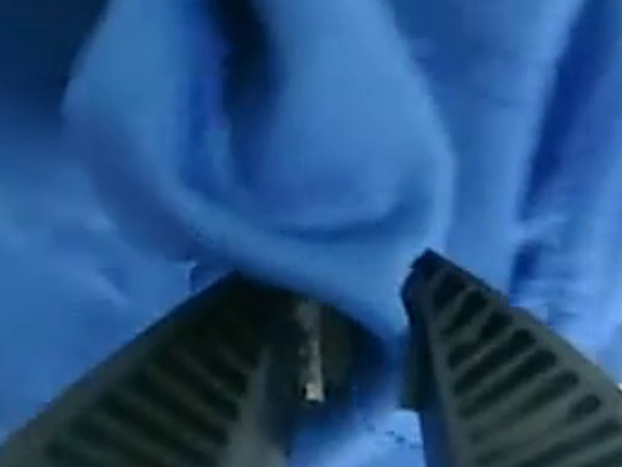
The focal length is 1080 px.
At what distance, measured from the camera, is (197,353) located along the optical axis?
0.112 metres

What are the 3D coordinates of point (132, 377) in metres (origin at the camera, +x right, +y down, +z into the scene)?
(-0.017, 0.013, 0.107)

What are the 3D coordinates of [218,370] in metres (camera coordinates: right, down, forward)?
(-0.009, 0.013, 0.110)

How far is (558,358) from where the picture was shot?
4.23 inches

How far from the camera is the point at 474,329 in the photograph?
0.373ft

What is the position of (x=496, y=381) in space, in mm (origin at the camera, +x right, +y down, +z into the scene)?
(18, 14, 105)

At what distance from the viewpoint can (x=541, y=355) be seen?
0.108m

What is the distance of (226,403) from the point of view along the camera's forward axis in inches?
4.12

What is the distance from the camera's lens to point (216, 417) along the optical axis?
10.3cm

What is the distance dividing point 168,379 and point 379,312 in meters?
0.029

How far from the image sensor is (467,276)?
0.122 meters

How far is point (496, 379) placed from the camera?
10.5cm

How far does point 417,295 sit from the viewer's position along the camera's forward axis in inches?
4.85
